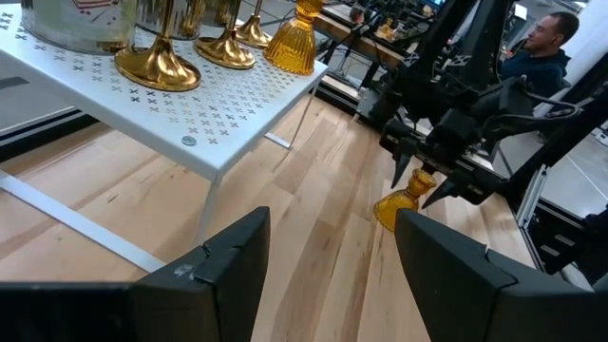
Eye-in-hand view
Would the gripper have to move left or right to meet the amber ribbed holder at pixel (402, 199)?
Right.

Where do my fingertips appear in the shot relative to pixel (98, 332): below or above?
Above.

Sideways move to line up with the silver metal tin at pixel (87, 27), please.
Left: 176 mm.

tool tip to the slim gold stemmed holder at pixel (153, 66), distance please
219 mm.

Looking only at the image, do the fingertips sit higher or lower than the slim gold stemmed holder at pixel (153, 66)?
Lower.

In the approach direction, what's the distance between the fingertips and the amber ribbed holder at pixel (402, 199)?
344 mm.

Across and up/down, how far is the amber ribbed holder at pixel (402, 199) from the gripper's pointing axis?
Right: 140 mm / down: 148 mm.

